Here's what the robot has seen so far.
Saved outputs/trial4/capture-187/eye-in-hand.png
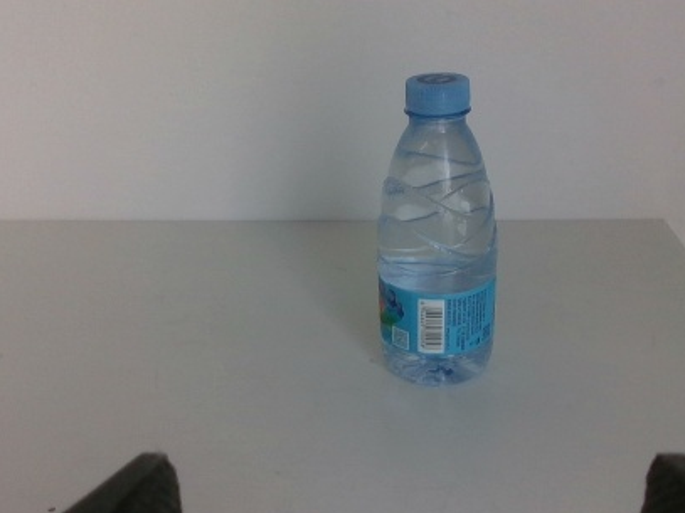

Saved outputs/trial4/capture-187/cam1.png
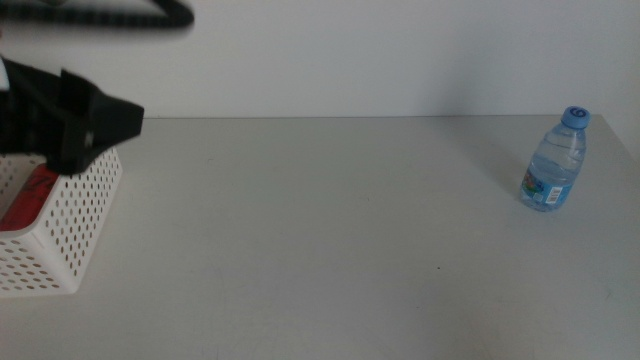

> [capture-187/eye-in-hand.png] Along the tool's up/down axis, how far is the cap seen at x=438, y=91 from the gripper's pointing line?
Up by 43 mm
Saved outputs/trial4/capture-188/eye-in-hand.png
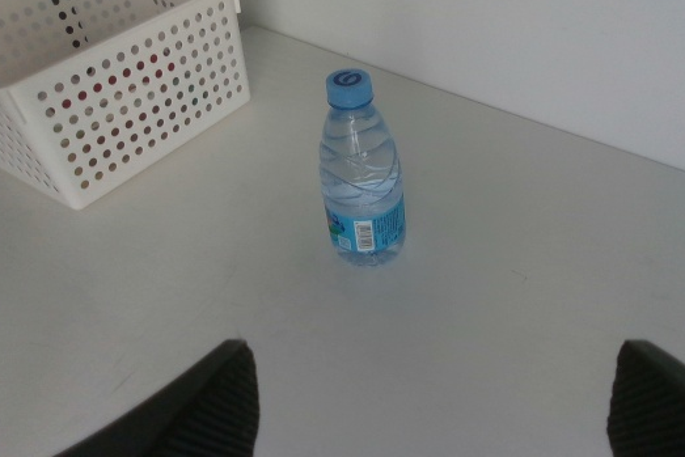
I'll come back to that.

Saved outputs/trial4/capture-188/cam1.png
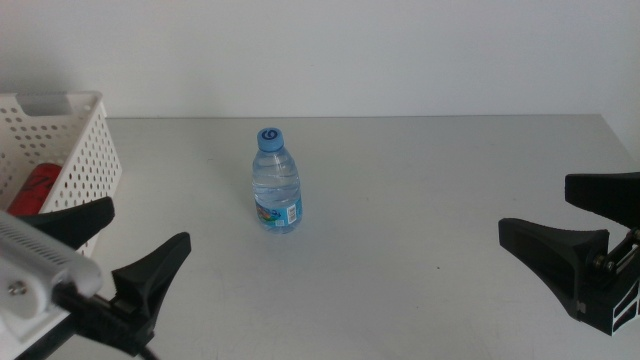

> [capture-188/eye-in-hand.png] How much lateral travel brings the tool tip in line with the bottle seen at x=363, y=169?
Left by 36 mm
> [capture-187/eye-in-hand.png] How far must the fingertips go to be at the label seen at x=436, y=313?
~268 mm
